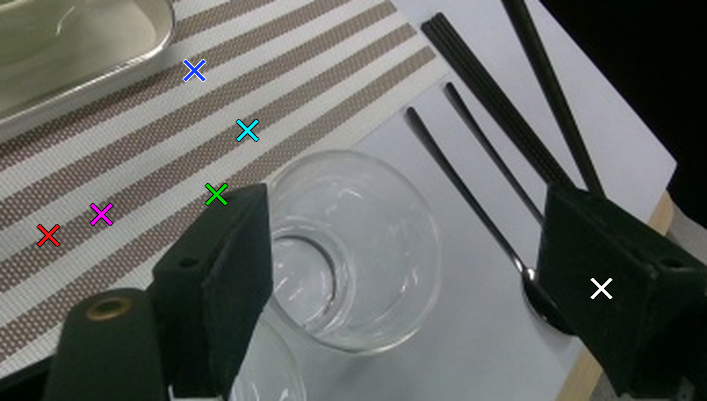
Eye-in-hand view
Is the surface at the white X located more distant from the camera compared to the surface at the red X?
No.
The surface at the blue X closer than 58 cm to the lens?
Yes.
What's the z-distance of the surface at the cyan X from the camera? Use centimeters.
24.8
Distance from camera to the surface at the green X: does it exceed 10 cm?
Yes.
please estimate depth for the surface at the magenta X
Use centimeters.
20.3
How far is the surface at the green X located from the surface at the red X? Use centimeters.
7.4
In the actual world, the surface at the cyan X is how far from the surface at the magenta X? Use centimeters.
8.4
